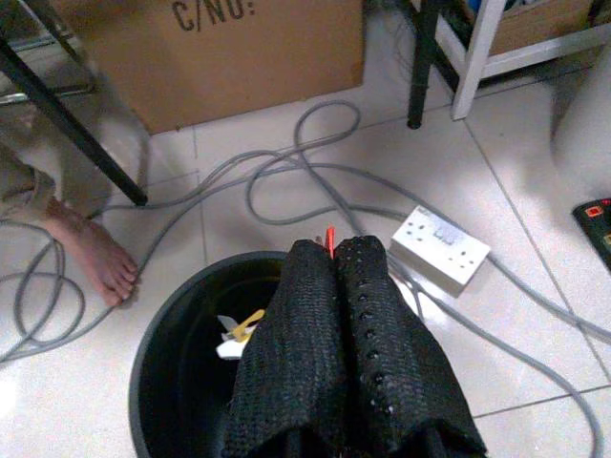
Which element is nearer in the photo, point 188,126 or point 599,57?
point 599,57

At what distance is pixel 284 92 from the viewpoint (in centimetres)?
81.9

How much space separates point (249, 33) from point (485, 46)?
1.295 ft

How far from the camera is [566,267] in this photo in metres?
0.601

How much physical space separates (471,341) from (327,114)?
516 mm

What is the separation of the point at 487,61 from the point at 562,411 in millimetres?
553

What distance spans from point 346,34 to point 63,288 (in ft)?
2.345

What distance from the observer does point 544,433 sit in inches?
19.90

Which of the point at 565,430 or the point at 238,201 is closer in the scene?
the point at 565,430

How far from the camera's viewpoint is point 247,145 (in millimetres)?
816

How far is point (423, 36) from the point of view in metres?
0.595

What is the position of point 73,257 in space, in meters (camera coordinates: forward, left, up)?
(0.690, 0.416, -0.058)

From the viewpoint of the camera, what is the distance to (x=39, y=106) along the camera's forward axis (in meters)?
0.546

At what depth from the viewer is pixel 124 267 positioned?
27.56 inches

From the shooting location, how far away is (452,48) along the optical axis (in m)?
0.695

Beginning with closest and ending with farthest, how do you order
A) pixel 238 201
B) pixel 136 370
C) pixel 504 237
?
pixel 136 370, pixel 504 237, pixel 238 201

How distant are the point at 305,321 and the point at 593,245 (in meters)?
0.715

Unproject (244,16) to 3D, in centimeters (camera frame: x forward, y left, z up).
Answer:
(64.8, 10.1, 35.1)

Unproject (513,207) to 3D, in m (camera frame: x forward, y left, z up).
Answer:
(0.661, -0.358, 0.029)

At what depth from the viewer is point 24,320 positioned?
27.84 inches

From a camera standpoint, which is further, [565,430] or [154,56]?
[154,56]

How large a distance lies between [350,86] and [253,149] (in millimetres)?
254

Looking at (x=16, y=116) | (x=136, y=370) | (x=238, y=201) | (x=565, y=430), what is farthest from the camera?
(x=16, y=116)
